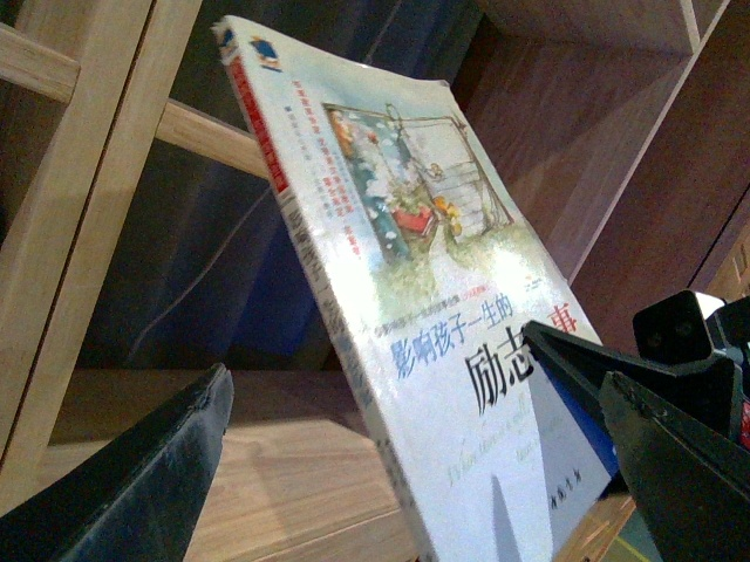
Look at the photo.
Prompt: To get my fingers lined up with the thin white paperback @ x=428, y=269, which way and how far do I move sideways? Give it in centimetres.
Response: 1.3 cm to the right

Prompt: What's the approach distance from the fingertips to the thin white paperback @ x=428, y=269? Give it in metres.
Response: 0.088 m

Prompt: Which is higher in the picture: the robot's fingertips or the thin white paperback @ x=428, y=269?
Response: the thin white paperback @ x=428, y=269

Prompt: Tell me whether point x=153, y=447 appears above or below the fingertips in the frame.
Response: below

